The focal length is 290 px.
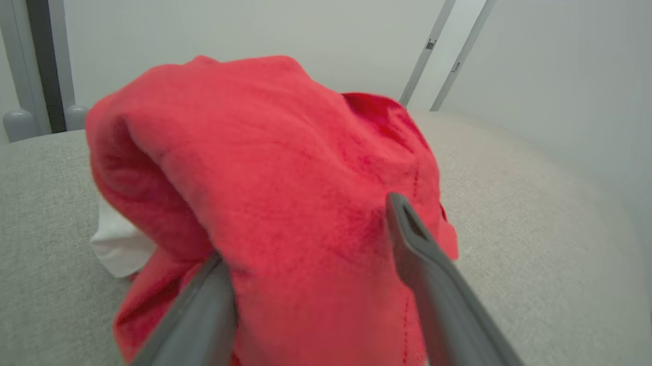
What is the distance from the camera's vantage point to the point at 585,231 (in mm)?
363

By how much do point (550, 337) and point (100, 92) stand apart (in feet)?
2.247

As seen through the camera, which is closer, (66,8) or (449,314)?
(449,314)

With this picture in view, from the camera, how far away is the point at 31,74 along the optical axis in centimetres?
40.9

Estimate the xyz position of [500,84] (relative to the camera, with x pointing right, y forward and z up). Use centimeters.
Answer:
(52.8, 84.0, 30.1)

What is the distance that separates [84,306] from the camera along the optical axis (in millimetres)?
143

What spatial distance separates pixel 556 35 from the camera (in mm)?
722

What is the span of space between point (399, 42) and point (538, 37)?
402mm

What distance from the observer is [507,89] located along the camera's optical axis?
0.831 metres

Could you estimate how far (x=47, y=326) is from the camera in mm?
133

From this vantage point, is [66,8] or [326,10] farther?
[326,10]

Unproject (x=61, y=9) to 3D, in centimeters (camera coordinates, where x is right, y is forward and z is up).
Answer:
(-37.8, 38.9, 24.8)

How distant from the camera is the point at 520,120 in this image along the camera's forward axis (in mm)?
792

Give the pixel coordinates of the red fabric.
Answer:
[288,169]

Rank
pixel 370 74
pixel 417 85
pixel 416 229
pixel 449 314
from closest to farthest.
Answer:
pixel 449 314 → pixel 416 229 → pixel 370 74 → pixel 417 85

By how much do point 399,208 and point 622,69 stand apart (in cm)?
89.1

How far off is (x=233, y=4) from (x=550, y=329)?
26.47 inches

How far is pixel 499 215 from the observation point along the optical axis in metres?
0.319
